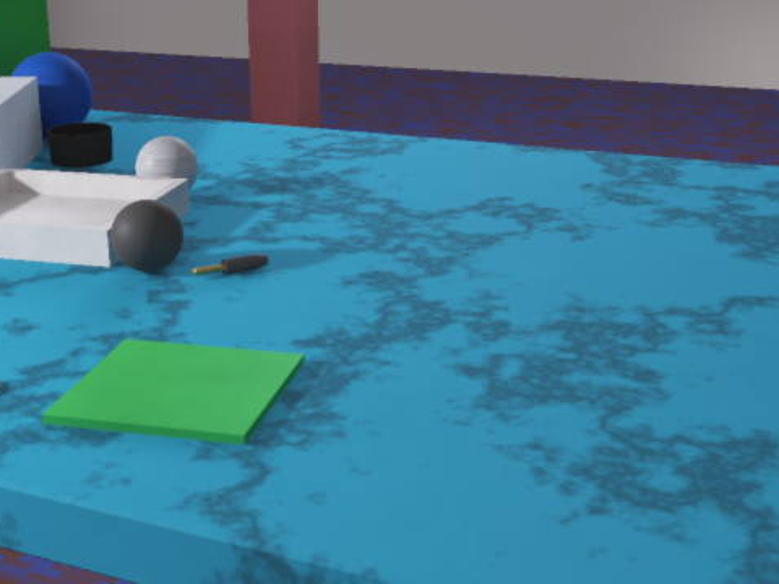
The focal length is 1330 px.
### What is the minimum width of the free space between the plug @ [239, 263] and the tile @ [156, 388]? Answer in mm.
about 99 millimetres

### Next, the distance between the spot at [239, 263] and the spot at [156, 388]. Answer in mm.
about 167 millimetres

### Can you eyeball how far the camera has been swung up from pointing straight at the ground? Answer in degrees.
about 71 deg

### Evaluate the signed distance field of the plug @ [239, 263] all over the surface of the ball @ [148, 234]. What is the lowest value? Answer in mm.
about 14 millimetres

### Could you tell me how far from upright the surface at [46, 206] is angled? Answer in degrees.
about 90 deg

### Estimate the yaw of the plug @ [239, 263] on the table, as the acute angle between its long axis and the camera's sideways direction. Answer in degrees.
about 30 deg

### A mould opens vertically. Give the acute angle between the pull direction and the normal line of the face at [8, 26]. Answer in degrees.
about 90 deg

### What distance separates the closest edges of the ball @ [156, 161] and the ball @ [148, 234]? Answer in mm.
about 112 millimetres

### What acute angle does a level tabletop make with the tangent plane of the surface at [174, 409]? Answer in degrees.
about 0 deg

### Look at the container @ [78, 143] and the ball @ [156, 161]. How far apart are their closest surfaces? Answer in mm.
about 92 millimetres

